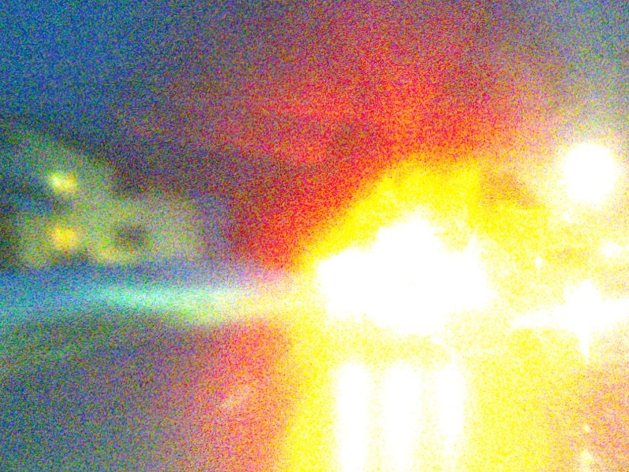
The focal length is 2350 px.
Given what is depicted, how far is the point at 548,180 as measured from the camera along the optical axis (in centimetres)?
3113

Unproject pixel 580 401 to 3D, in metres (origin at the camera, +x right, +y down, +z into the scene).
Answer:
(3.54, 2.18, 31.10)

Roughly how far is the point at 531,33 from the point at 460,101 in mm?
1303

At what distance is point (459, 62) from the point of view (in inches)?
1222

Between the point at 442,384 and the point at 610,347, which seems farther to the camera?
the point at 442,384

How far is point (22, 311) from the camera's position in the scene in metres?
29.7

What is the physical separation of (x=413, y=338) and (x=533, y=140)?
10.7 ft

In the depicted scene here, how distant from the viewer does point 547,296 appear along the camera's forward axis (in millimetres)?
31125

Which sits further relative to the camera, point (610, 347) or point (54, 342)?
point (54, 342)

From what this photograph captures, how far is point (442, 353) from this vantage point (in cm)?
3234

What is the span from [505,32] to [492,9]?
0.35m

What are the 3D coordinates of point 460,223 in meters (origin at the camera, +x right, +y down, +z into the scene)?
(1.94, -0.16, 31.13)

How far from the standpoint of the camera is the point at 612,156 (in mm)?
31021

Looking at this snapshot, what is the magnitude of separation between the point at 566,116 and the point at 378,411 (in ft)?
16.0

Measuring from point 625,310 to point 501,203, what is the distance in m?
2.79

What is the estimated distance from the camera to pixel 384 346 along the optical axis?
106 feet

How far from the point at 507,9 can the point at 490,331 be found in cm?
445

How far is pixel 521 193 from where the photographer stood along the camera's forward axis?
31.2m

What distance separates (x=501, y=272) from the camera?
31.1 metres

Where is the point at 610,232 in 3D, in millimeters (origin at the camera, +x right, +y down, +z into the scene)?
(3929, -48, 31043)
